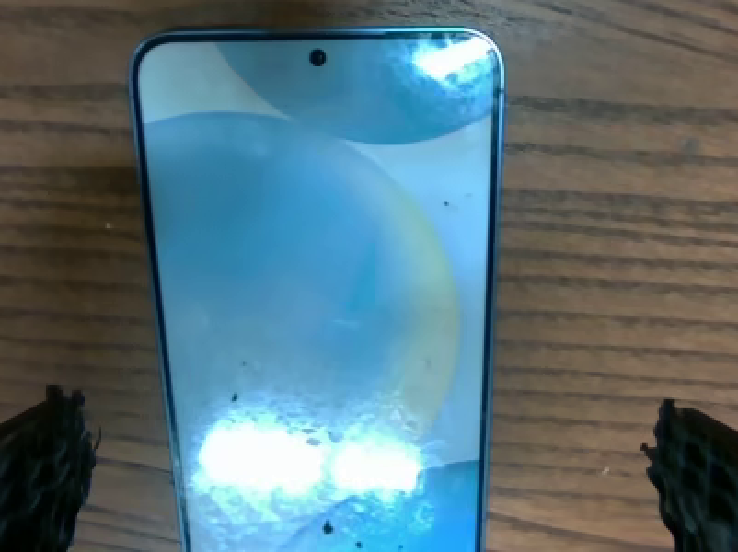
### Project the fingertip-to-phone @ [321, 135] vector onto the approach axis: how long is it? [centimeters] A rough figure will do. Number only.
5

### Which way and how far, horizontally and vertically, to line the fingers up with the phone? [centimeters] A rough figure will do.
1 to the left / 3 up

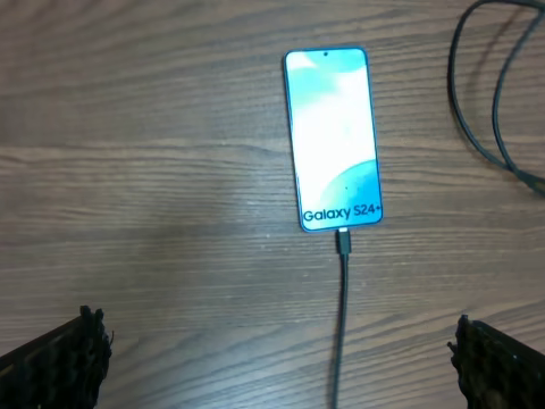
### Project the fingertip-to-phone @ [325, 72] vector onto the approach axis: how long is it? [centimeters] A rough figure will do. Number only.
27

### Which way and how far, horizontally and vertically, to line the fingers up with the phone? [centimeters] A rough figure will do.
4 to the right / 3 up

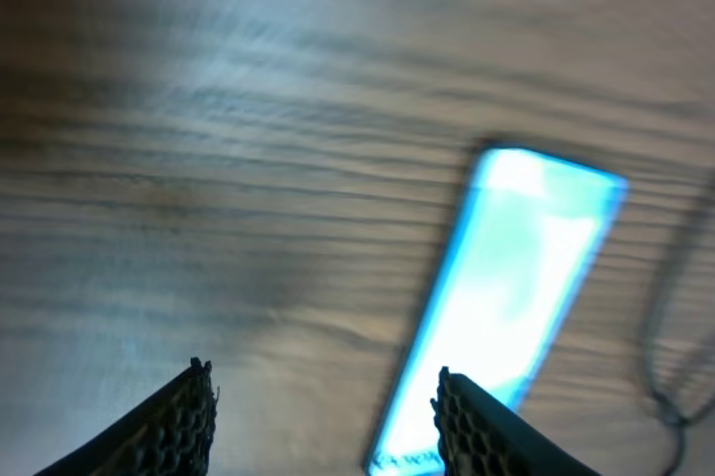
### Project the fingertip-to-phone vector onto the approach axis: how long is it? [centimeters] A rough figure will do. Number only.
8

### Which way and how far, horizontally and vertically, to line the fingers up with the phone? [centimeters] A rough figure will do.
8 to the right / 2 up

